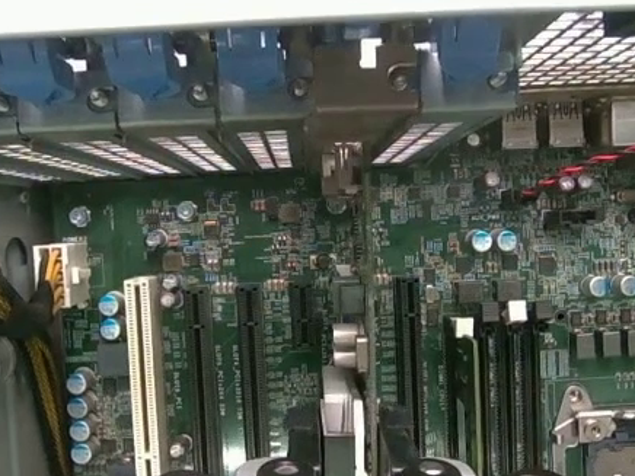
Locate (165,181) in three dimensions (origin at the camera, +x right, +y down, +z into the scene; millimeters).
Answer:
(-59, -22, 224)

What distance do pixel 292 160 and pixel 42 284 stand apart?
0.091 meters

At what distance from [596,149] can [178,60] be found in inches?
6.48

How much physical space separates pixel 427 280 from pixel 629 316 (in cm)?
8.2

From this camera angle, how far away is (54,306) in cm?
19.0

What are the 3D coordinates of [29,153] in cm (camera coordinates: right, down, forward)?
(-7.1, -2.1, 14.1)

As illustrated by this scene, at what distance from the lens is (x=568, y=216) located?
22.0 centimetres

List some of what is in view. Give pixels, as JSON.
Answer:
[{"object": "gpu", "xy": [342, 376]}]

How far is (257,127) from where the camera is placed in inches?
4.89

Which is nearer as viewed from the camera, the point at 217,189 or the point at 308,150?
the point at 308,150

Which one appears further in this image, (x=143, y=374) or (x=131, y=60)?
(x=143, y=374)

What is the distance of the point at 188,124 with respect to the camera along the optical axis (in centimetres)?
11.8

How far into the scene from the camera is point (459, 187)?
0.226 meters

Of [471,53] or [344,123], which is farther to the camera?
[344,123]

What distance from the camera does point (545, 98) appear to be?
200mm

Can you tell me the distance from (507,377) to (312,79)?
0.521 feet

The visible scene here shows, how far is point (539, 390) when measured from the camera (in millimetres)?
225

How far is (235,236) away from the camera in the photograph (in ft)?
0.737
